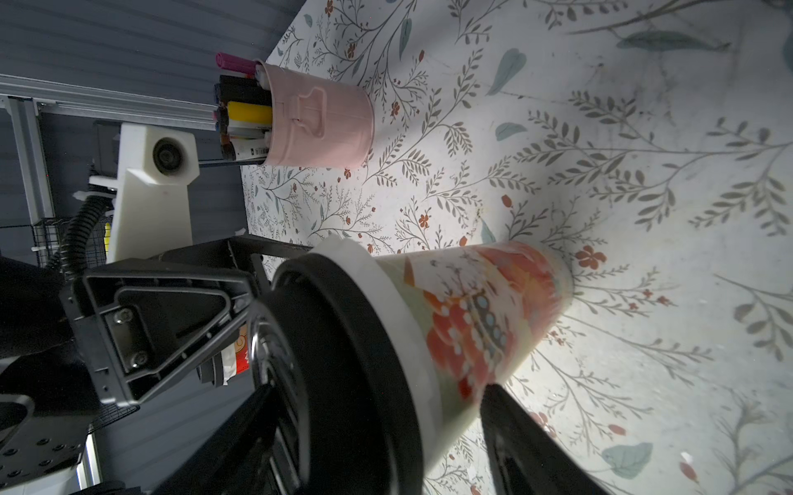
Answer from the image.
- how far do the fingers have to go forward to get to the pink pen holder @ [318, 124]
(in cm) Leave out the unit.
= 23.6
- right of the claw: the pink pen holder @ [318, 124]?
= No.
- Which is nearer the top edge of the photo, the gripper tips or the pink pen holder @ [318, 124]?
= The pink pen holder @ [318, 124].
